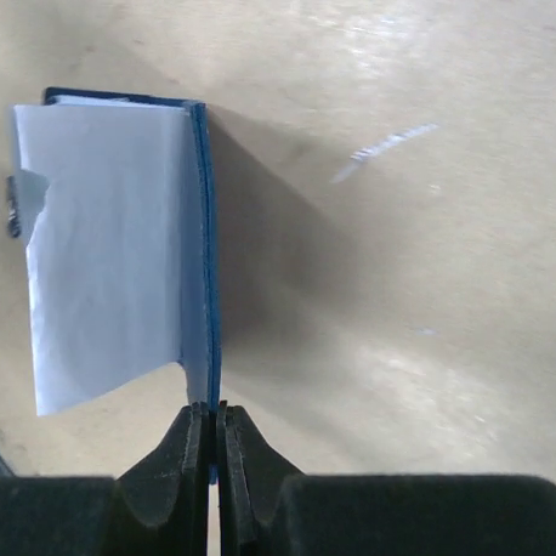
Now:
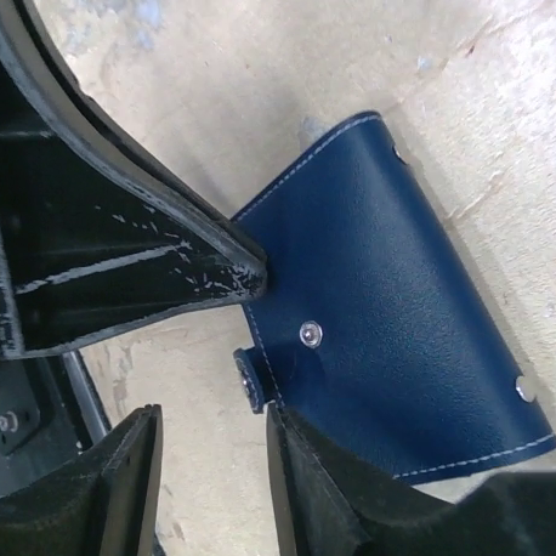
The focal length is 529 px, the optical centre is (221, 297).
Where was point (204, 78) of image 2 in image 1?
out of view
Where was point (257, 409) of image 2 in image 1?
hidden
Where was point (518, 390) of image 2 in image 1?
moved
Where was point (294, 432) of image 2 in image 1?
on the gripper
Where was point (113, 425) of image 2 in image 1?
out of view
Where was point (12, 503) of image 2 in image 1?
on the gripper
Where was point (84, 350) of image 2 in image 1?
out of view
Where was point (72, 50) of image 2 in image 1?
out of view
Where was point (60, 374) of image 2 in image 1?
out of view
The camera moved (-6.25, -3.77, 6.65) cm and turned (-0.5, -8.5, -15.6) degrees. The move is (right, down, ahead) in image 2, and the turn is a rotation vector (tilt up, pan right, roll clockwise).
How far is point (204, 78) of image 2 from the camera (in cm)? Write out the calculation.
In image 1: out of view, so can't triangulate
Estimated depth ≈ 21.6 cm
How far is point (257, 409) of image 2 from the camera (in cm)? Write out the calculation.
In image 1: hidden, so can't triangulate
Estimated depth ≈ 18.9 cm
